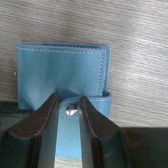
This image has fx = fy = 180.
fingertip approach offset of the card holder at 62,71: 16 millimetres.
